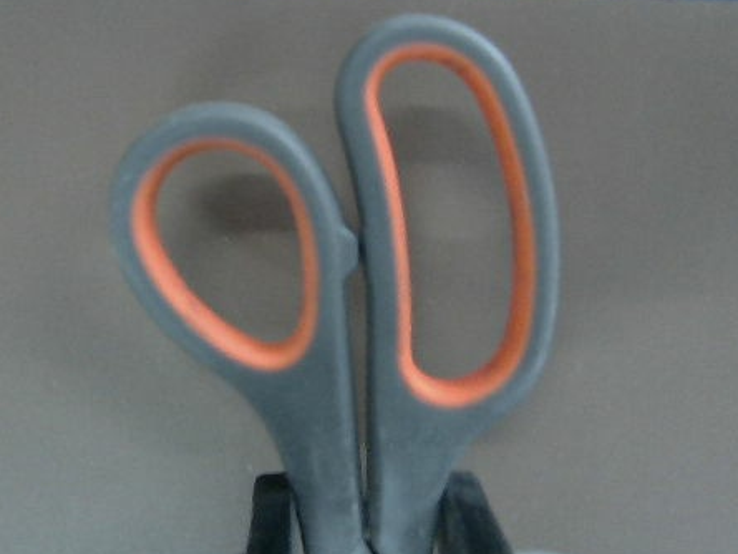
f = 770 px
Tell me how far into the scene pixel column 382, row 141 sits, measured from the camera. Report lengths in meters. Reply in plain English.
The estimated depth of pixel column 382, row 141 from the camera is 0.150 meters.
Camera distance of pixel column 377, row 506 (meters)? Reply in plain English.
The camera sees pixel column 377, row 506 at a depth of 0.154 meters.
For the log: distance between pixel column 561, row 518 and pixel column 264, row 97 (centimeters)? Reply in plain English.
The distance of pixel column 561, row 518 from pixel column 264, row 97 is about 11.7 centimeters.
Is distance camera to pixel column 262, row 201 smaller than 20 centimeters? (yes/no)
Yes.
